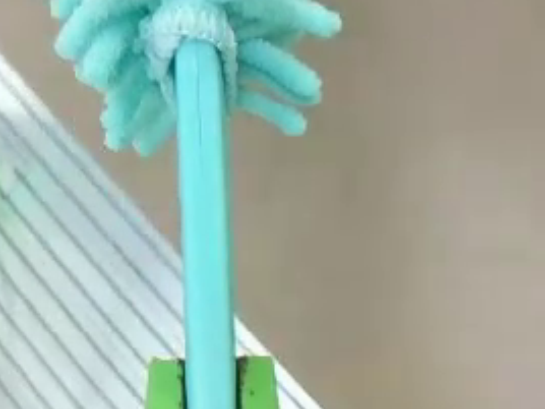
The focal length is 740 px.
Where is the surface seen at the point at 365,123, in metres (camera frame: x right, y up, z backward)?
(0.073, 0.063, -0.569)

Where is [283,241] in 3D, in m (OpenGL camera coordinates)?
(0.009, -0.029, -0.574)

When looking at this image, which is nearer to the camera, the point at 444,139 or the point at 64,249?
the point at 444,139

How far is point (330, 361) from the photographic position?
0.558 metres

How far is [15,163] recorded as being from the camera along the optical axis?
2.567 feet

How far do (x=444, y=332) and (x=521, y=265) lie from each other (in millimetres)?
77

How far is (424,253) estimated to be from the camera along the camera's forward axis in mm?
551

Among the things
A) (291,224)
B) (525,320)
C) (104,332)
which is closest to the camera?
(525,320)

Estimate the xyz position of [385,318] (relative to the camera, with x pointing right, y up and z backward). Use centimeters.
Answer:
(8.7, -8.6, -55.3)

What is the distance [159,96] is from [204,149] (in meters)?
0.029

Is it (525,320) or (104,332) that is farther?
(104,332)

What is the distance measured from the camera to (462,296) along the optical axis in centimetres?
54.2

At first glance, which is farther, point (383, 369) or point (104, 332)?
point (104, 332)

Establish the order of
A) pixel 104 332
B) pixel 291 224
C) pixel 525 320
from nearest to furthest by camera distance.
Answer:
pixel 525 320 < pixel 291 224 < pixel 104 332

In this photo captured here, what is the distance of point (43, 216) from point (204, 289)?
0.679 m

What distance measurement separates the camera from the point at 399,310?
1.807ft

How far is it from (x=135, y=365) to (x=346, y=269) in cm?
28.7

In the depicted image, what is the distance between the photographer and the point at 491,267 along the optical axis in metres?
0.540

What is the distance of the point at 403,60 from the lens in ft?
1.857

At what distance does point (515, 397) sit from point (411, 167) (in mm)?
193

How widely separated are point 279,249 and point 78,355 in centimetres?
30.0

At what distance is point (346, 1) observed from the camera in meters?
0.579

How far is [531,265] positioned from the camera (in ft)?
1.747
